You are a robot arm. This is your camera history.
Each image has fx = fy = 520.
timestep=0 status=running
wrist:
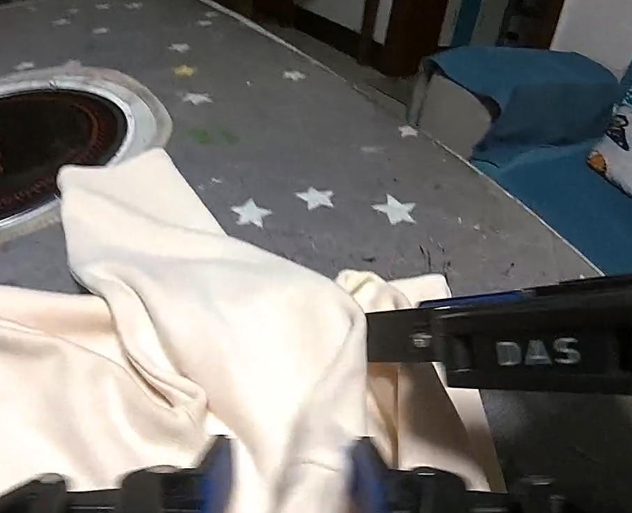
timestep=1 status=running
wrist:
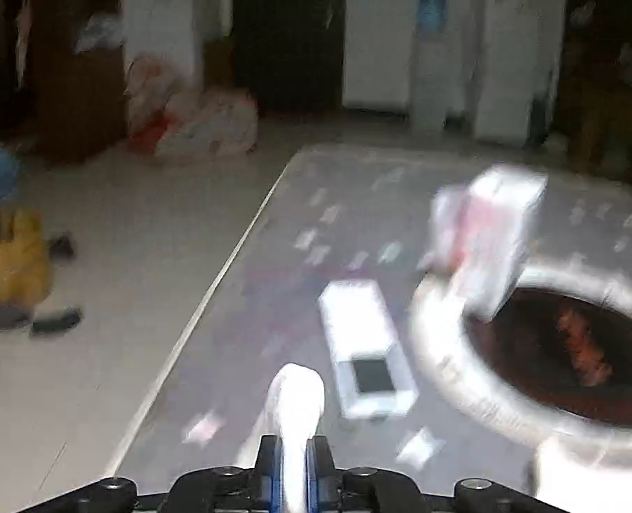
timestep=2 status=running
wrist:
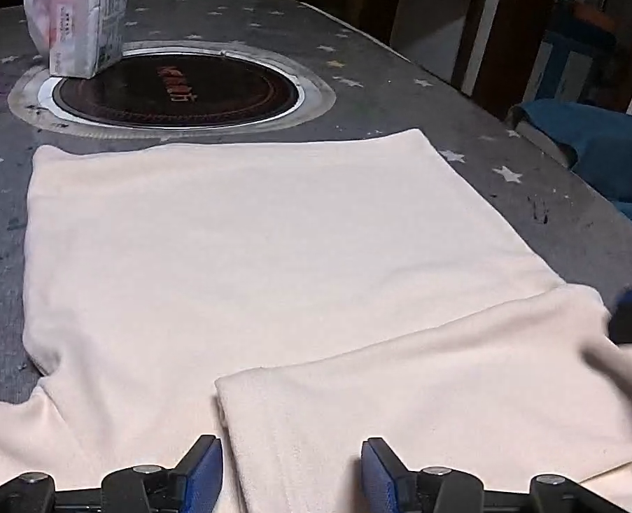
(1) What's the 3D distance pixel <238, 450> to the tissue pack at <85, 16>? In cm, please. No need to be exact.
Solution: 46 cm or so.
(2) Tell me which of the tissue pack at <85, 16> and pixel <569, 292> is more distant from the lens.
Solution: I'd go with the tissue pack at <85, 16>.
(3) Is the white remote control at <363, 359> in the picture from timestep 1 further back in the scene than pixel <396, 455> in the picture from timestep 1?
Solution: Yes
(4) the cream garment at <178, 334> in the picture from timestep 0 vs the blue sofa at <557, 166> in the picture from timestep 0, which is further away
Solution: The blue sofa sits farther back.
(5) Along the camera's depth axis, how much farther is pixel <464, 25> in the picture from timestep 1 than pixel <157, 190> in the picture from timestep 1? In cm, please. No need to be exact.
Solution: 142 cm.
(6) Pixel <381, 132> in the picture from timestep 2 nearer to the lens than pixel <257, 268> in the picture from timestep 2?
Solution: No
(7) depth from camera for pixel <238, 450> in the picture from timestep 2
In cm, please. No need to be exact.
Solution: Looks like 15 cm.
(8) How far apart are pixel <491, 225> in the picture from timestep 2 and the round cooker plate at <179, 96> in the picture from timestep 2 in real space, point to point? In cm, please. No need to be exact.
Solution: 30 cm
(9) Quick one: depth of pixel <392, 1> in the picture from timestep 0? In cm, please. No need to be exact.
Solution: I'd say 230 cm.
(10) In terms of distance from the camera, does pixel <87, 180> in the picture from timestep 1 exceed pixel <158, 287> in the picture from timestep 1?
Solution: Yes
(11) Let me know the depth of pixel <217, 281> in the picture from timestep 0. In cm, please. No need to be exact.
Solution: 22 cm.
